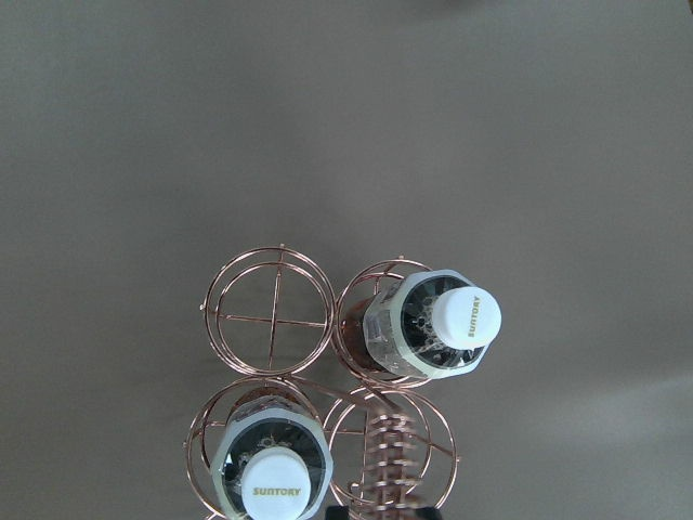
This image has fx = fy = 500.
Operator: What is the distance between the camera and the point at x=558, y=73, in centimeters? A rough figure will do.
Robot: 52 cm or so.
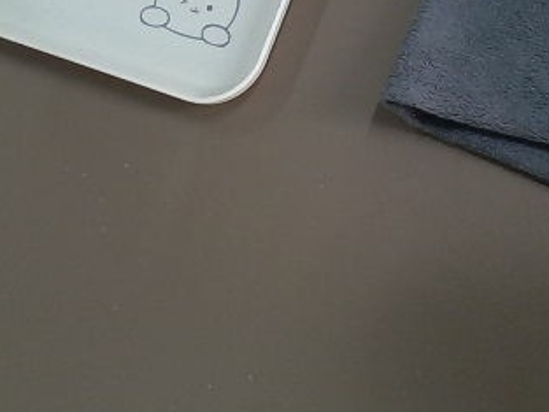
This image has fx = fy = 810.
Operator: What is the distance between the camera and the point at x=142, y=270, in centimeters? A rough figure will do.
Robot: 45 cm or so.
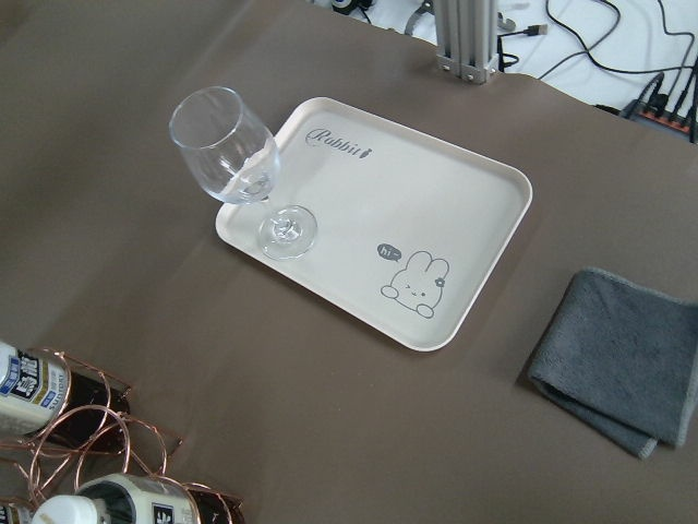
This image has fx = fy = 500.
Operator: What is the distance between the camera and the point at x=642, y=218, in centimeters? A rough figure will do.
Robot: 49 cm or so.
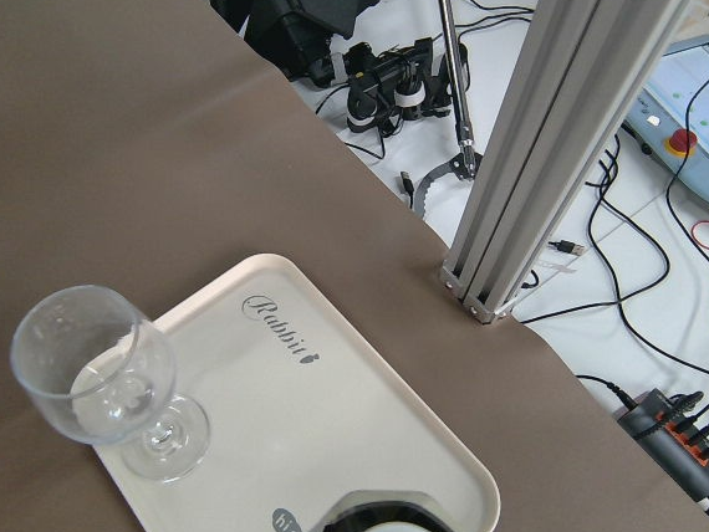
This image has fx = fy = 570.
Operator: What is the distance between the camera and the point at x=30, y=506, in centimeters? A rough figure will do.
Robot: 43 cm or so.
